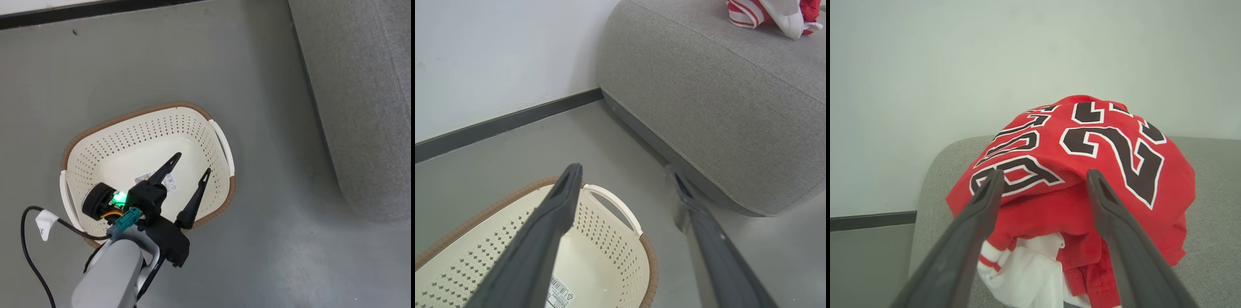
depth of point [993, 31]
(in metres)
0.391 m.

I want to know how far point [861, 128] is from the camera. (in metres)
0.454 m.

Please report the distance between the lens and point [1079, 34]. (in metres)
0.414 m.

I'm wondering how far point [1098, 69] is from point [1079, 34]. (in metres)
0.082 m.

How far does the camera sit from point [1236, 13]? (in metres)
0.413 m.

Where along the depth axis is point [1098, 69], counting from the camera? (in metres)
0.457 m.

